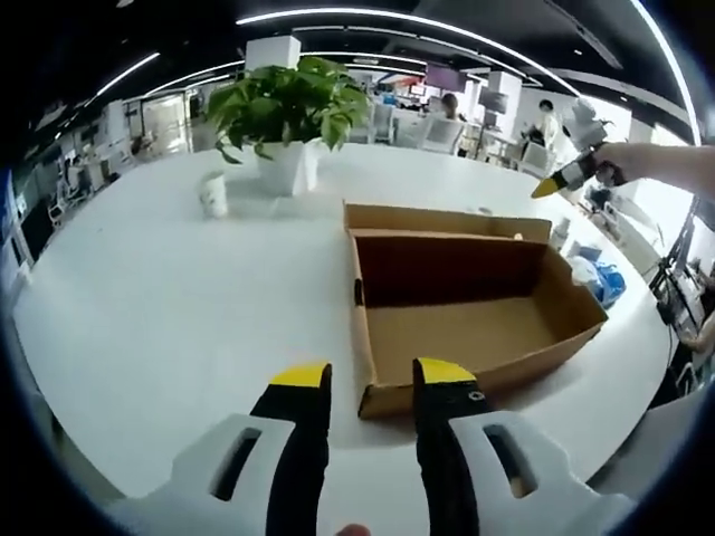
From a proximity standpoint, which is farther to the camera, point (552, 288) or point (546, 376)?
point (552, 288)

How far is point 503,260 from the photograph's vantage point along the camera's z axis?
0.278 metres

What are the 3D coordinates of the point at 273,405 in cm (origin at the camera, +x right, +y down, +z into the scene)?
(-3.4, 5.4, 6.9)

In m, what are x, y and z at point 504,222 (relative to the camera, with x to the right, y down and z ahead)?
(0.258, -0.066, 0.389)

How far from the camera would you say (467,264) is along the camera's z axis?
27.2cm

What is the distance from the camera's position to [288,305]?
27.0 cm

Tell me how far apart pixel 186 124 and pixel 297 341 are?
6510mm

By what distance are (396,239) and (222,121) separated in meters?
0.384

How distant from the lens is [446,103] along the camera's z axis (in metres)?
1.906

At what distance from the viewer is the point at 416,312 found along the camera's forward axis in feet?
0.912

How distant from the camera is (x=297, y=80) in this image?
1.069 ft

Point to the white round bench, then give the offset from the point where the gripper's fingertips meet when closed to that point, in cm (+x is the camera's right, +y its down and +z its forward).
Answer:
(168, 303), offset (-27.5, 1.3, 11.3)

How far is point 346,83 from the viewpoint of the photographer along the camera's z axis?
416 millimetres

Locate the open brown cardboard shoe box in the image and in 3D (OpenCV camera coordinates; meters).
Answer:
[469,308], at (0.135, 0.067, 0.286)

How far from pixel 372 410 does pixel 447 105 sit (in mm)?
2519

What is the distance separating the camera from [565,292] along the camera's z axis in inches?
9.35

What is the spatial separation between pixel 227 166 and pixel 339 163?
39.0cm

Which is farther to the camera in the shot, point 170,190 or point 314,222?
point 170,190

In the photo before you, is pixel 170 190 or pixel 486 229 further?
pixel 170 190
